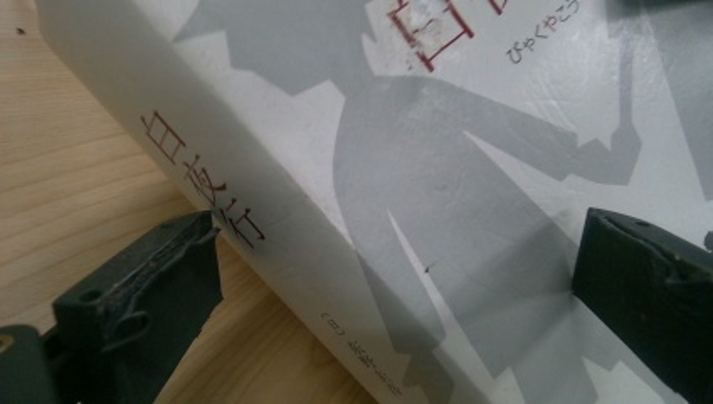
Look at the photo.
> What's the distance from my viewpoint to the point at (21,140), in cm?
14.3 cm
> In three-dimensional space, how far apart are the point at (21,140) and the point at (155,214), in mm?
59 mm
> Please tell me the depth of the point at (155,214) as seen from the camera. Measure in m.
0.148 m
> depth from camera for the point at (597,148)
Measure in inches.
3.9 in
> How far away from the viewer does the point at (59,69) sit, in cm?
17.5 cm
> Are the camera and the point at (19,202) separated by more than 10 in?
no
